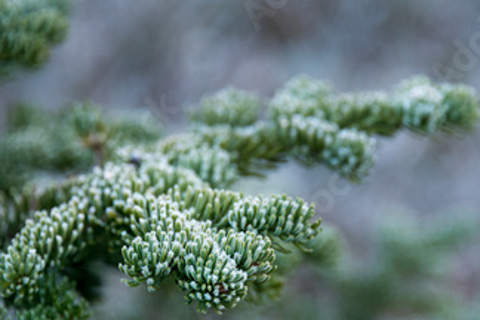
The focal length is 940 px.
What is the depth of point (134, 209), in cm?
52.4
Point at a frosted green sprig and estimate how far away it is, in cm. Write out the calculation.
Position in the image: (274, 218)
Edges: (228, 212), (319, 224)
Size in the image = √((319 - 228)² + (224 - 212)²) = 92 px
Real size ≈ 5.0 cm
Distance = focal length × real size / size in the image = 940 × 5.0 / 92 = 51.1 cm
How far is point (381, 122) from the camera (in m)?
0.645
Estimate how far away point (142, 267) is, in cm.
47.8
